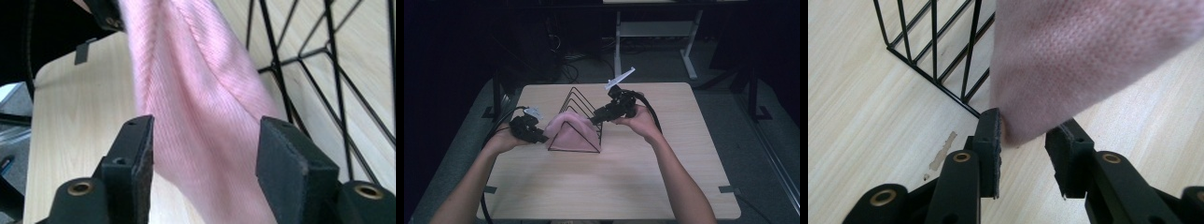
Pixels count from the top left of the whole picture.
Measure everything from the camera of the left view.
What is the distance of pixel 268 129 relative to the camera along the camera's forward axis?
0.096m

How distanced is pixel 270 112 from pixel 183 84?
0.048 m

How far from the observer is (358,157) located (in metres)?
0.271

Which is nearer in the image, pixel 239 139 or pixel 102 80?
pixel 239 139

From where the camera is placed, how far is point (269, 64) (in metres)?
0.353

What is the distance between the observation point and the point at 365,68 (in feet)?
1.049

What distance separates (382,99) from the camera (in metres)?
0.297

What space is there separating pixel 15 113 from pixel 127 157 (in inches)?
61.25

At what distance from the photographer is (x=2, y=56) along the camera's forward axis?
44.53 inches

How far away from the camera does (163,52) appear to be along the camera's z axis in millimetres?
133

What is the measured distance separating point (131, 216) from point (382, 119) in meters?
0.286

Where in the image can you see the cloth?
[196, 90]

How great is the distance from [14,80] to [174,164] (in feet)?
4.540

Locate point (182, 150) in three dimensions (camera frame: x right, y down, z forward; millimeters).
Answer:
(-8, 18, 141)

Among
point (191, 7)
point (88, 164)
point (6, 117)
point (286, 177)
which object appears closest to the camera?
point (286, 177)

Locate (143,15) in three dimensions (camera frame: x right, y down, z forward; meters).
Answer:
(-0.024, -0.043, 0.130)

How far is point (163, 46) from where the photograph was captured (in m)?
0.133

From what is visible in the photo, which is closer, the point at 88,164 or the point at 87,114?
the point at 88,164
